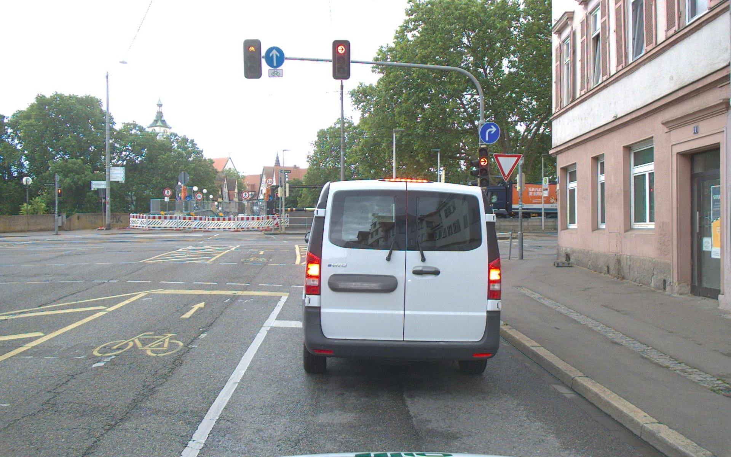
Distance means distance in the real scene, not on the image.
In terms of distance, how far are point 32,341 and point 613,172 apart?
41.3ft

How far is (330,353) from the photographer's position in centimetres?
515

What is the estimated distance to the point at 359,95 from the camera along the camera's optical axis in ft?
147

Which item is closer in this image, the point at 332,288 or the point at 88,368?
the point at 332,288

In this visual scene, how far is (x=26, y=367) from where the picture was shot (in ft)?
20.3

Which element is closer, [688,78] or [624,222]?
[688,78]

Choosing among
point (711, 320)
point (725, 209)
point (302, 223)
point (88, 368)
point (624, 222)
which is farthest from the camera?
point (302, 223)

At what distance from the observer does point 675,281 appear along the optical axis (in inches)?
456

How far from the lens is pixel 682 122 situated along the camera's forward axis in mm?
11218

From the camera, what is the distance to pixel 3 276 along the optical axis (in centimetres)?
1472

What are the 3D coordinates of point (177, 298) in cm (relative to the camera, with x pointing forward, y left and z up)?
(1110, 350, -126)

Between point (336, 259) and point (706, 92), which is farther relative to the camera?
point (706, 92)

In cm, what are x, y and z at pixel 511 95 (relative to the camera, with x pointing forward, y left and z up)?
(4423, -1011, 887)

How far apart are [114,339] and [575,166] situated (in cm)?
1453

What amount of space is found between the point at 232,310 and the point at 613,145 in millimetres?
9895

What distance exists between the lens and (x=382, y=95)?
43.4m

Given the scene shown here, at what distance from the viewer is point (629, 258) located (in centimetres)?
1379

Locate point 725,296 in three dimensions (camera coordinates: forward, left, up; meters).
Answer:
(9.86, -5.68, -1.09)

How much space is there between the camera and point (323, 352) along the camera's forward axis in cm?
542

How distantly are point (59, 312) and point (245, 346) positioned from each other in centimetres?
390

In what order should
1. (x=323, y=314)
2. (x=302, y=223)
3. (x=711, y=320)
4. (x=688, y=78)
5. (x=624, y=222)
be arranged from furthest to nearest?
(x=302, y=223)
(x=624, y=222)
(x=688, y=78)
(x=711, y=320)
(x=323, y=314)

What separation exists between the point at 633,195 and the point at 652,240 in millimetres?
1651

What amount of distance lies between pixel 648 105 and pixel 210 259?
42.3 ft
